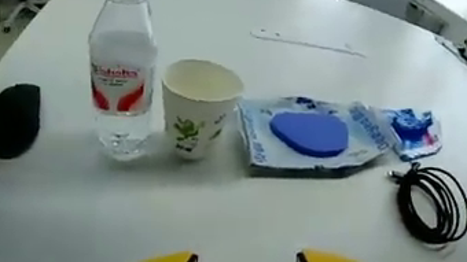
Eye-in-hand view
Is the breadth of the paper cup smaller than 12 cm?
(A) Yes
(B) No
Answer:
A
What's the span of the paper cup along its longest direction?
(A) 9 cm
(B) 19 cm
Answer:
A
